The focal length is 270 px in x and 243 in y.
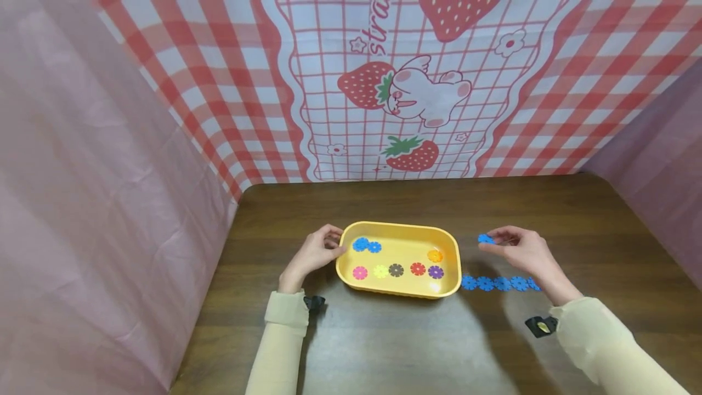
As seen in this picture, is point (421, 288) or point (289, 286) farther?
point (421, 288)

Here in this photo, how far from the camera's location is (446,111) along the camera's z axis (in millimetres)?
543

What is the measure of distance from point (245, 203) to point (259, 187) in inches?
3.13

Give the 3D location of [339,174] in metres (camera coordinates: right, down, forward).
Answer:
(-0.016, -0.070, 0.754)

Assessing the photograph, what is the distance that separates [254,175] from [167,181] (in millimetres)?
312

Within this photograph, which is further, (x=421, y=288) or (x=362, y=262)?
(x=362, y=262)

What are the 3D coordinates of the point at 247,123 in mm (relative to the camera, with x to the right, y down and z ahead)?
(-218, -183, 596)

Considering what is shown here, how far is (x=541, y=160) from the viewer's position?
2.265ft

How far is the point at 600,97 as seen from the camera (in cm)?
53.9

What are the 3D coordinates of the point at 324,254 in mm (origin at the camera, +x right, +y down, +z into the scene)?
(-39, 122, 508)

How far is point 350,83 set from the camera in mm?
495

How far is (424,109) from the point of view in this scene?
537 millimetres

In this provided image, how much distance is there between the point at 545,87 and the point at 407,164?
0.323m

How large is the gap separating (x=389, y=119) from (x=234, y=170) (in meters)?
0.426

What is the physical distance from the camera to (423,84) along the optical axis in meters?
0.485

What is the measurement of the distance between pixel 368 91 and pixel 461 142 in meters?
0.268

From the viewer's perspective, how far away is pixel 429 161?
690 millimetres

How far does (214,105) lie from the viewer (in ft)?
1.810

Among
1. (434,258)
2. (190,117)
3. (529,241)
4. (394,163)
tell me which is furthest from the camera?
(394,163)

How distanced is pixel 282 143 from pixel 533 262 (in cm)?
56.3

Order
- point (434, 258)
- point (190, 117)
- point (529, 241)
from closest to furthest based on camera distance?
point (529, 241) → point (190, 117) → point (434, 258)

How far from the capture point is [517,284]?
554 millimetres

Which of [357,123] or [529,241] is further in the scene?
[357,123]
